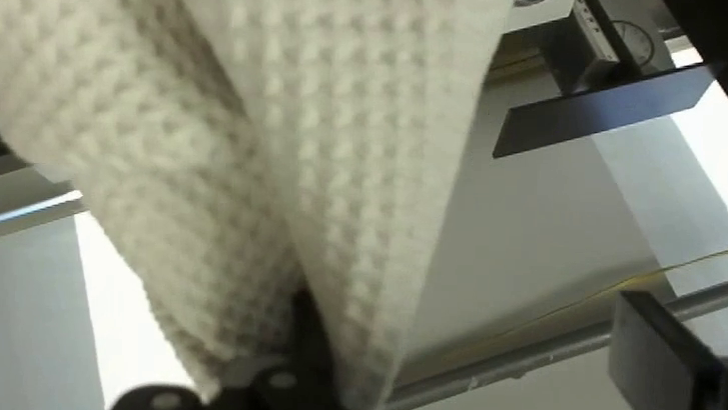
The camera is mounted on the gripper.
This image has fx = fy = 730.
Question: Who's closer to the camera, the surface at (716, 67) or the towel at pixel (330, 76)?
Answer: The towel at pixel (330, 76).

Question: How far does the surface at (106, 20) lie from the point of view of this shot (mm)? Roughly is fine.
Answer: 125 millimetres.

Question: How far does the surface at (556, 254) lie from the point of view of this shot (mm)? Roughly is fine.
Answer: 1686 millimetres.

Question: Which object has the greater depth, the surface at (312, 135) or the surface at (597, 38)?
Answer: The surface at (597, 38).

Question: The surface at (701, 322) further away than the surface at (267, 198)?
Answer: Yes.

